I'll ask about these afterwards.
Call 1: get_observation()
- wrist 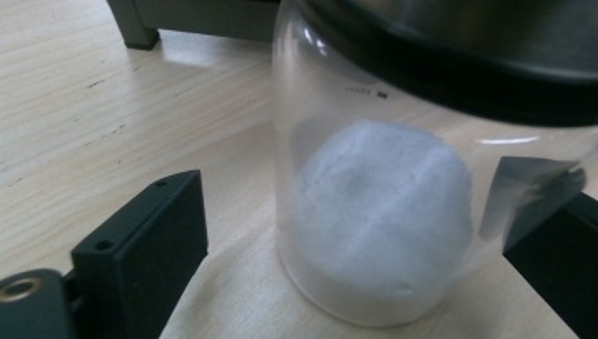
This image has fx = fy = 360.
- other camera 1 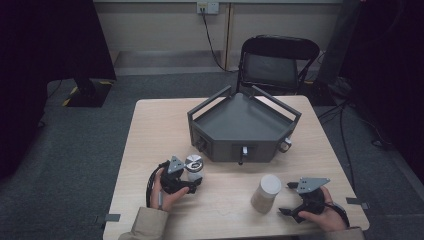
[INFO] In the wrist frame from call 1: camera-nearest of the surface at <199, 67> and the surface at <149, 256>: the surface at <149, 256>
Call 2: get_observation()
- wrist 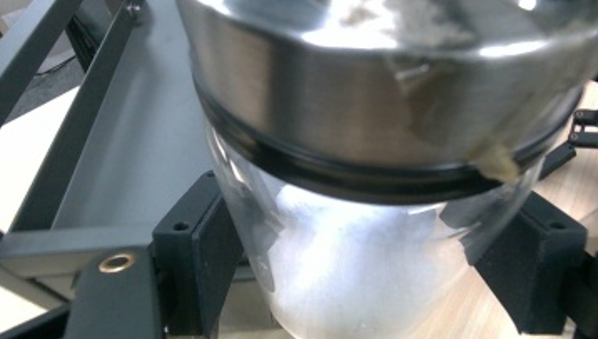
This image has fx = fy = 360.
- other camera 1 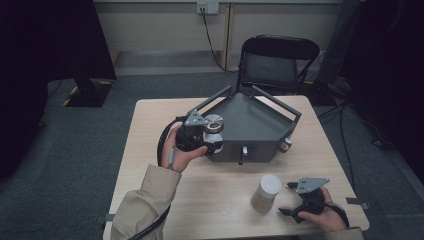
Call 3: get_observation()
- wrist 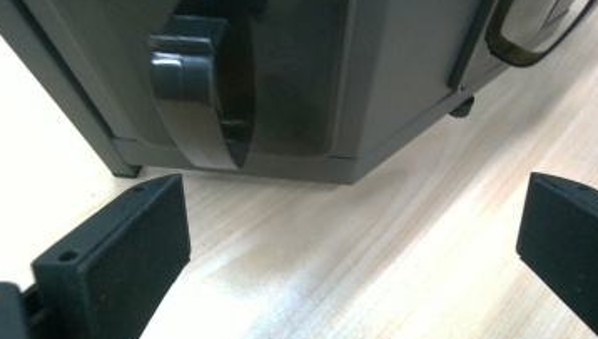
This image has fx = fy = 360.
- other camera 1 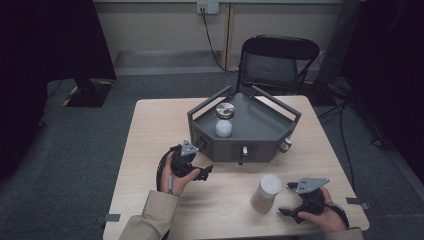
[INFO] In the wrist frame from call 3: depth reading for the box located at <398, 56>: 11.3 cm
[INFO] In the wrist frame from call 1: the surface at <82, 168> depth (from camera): 11.7 cm
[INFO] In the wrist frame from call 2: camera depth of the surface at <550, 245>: 6.7 cm
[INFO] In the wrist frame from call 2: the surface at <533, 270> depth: 6.9 cm
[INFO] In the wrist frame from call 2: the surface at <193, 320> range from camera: 7.4 cm
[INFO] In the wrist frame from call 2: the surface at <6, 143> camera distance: 35.8 cm
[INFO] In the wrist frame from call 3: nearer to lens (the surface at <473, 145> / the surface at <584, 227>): the surface at <584, 227>
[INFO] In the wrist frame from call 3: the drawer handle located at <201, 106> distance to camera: 9.5 cm
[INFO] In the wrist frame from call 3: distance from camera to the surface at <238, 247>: 16.1 cm
